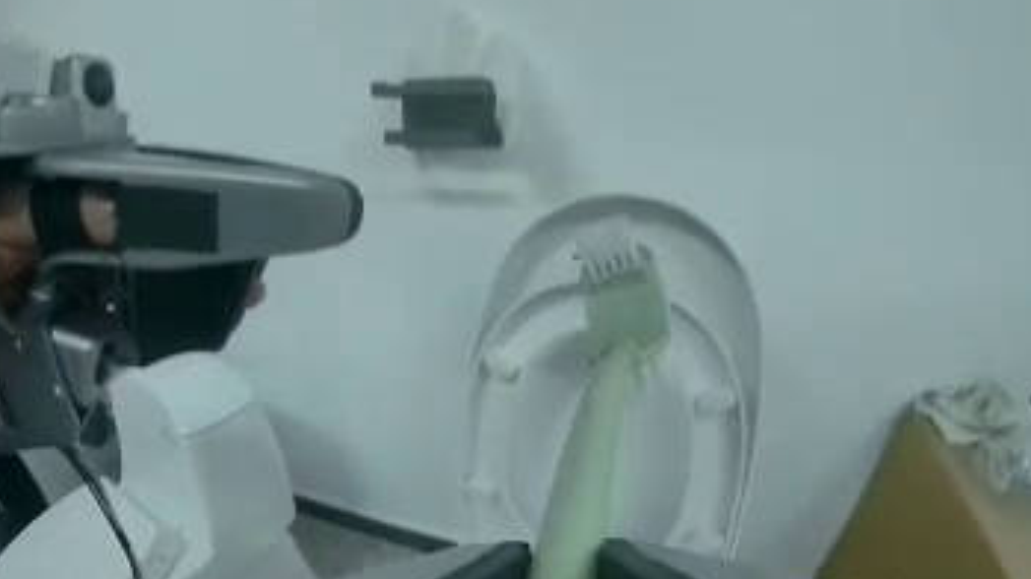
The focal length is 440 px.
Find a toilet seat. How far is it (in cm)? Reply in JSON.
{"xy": [683, 459], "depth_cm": 57.3}
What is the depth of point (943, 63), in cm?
50.6
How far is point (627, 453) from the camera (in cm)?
60.8
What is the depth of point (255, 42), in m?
0.680
